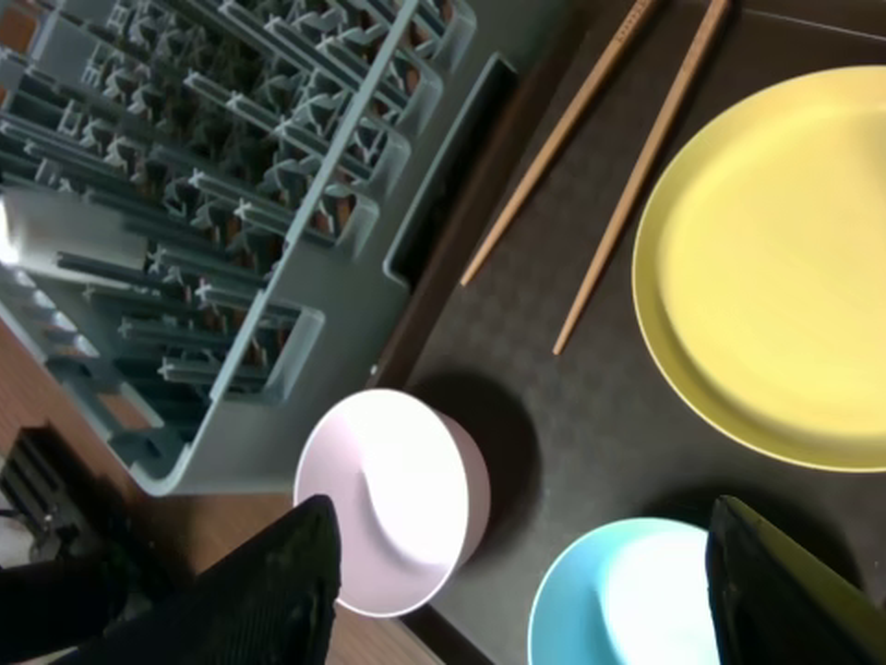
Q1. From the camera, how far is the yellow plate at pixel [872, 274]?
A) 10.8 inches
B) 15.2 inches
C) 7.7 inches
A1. A

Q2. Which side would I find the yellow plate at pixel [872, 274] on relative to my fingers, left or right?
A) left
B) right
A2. B

